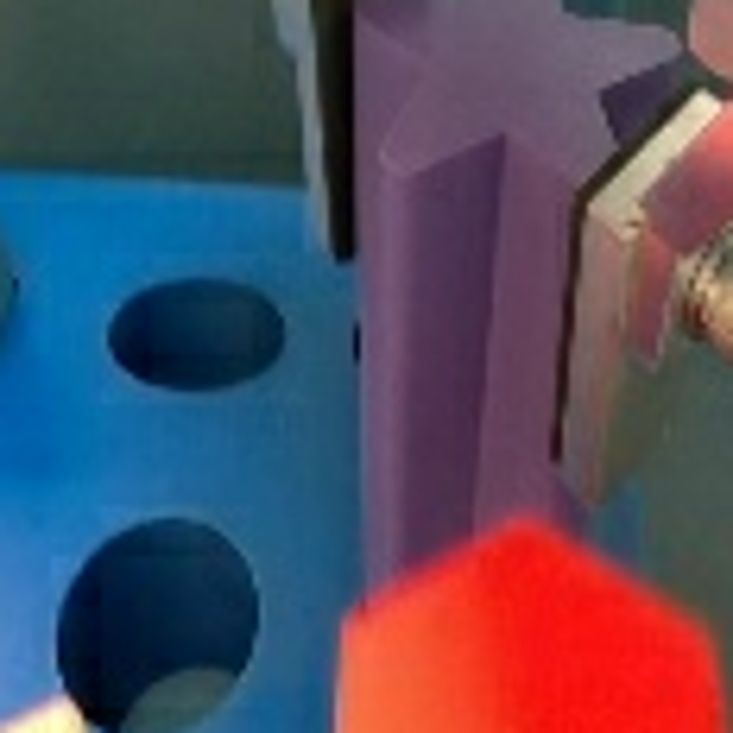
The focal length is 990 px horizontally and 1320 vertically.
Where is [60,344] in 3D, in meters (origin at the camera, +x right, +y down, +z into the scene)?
(-0.076, -0.004, 0.253)

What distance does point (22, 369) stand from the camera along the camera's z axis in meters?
0.249

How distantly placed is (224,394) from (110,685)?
0.059 metres

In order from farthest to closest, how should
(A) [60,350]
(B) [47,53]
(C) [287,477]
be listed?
(B) [47,53] → (A) [60,350] → (C) [287,477]

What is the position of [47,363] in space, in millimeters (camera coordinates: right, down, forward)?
(-78, 0, 250)

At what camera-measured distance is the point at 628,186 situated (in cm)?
10.4

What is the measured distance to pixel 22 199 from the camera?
0.282m

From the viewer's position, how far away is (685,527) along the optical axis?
283 mm

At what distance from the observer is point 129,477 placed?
231 millimetres

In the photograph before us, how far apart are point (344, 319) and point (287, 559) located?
0.058 m

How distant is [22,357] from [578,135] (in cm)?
17.5

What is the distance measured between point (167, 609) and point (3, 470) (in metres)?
0.044

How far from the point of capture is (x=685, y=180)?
0.103 m

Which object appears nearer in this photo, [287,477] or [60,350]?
[287,477]

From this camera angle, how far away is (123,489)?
0.229 meters

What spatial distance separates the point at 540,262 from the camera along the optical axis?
12.1 centimetres

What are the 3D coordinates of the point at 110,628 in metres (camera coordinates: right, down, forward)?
(-0.059, 0.046, 0.231)

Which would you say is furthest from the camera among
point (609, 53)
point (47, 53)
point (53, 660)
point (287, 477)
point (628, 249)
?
point (47, 53)

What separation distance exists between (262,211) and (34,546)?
0.096 m

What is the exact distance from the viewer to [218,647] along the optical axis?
0.801 ft

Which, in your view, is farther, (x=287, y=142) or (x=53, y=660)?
(x=287, y=142)

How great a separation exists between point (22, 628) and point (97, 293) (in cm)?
7.7
